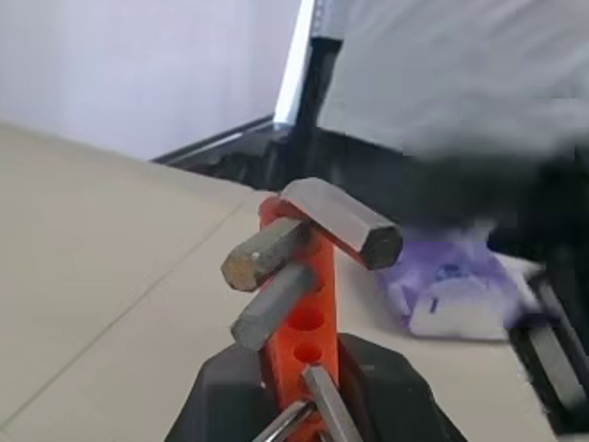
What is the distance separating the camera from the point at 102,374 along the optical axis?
0.40 meters

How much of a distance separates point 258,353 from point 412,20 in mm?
946

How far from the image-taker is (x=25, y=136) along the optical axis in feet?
2.58

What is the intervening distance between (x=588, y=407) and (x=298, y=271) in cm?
11.4

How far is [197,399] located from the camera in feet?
0.24

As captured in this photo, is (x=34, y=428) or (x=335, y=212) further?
(x=34, y=428)

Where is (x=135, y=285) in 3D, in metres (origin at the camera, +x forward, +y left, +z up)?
(0.504, 0.116, -0.047)

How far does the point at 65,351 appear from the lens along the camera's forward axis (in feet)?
1.36

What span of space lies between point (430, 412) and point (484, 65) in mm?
935

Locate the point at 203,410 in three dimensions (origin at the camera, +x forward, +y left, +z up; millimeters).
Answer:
(72, 10, -20)

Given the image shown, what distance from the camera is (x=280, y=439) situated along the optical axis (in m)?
0.07

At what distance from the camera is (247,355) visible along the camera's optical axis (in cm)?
8.1

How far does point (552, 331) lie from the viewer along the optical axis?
0.560 ft

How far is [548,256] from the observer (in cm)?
17.0

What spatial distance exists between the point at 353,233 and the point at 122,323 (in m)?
0.40

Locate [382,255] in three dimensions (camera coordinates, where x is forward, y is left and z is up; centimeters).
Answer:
(8.2, -1.0, -0.4)

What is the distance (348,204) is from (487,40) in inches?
36.50

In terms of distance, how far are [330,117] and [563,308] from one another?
83.4 centimetres

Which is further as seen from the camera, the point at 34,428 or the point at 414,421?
the point at 34,428

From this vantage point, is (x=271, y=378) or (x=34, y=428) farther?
(x=34, y=428)

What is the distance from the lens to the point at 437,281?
52.2cm
